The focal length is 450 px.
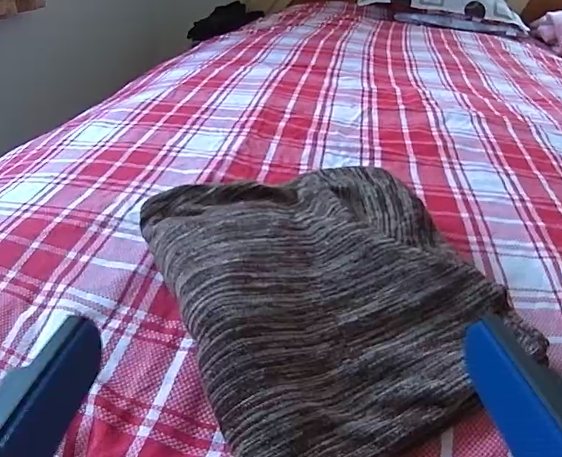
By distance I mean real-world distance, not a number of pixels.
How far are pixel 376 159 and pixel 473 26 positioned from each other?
1.198m

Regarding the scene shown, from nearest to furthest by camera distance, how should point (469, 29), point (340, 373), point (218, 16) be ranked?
point (340, 373) → point (469, 29) → point (218, 16)

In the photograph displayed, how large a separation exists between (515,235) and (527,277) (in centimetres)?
6.2

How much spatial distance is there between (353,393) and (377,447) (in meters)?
0.034

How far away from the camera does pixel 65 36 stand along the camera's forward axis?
1389 millimetres

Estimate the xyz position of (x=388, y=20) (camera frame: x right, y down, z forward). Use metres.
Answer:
(0.384, -0.727, 1.433)

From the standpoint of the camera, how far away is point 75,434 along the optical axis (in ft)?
0.720

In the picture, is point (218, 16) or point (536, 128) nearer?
point (536, 128)

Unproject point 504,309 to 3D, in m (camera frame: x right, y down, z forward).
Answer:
(0.148, 0.056, 0.268)

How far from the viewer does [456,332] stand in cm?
26.0

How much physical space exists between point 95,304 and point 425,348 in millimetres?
223

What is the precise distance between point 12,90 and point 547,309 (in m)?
1.485

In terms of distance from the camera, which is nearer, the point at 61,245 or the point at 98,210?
the point at 61,245

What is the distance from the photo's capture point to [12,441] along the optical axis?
2.46 inches

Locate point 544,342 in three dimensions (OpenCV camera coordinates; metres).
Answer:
(0.175, 0.080, 0.257)

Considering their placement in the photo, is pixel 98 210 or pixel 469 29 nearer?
pixel 98 210

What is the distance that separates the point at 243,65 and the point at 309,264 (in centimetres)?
67.4

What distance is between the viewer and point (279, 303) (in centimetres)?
25.5

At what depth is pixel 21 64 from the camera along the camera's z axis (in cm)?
121.2

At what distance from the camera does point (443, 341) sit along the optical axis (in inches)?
10.09

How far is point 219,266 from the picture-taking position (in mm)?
259

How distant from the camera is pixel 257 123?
583 mm

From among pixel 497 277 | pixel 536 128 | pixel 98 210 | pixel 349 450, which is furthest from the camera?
pixel 536 128
